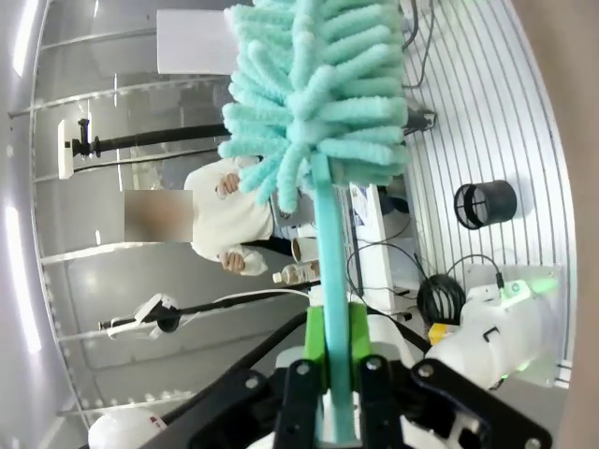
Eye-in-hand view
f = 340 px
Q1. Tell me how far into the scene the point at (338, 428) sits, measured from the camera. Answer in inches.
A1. 4.6 in.

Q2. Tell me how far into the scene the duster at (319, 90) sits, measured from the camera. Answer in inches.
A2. 4.7 in.

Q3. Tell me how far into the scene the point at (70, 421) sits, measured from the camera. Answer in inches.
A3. 71.5 in.

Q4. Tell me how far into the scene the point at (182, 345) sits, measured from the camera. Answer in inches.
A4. 88.2 in.

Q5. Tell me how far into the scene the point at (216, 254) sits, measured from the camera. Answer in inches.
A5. 62.5 in.

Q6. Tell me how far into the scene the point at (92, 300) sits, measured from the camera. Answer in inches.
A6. 79.1 in.

